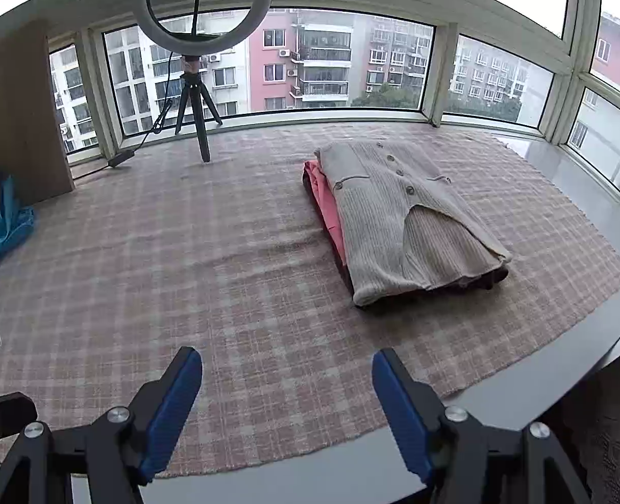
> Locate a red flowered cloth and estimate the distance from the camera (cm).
I'd need a view that shows the red flowered cloth, and this one doesn't.
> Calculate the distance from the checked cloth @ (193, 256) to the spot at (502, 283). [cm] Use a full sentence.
The vector from the checked cloth @ (193, 256) to the spot at (502, 283) has a length of 48 cm.
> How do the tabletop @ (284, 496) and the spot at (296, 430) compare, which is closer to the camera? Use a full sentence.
Between the tabletop @ (284, 496) and the spot at (296, 430), the lens is nearest to the tabletop @ (284, 496).
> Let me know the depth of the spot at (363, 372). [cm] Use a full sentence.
The range from the camera to the spot at (363, 372) is 33 cm.
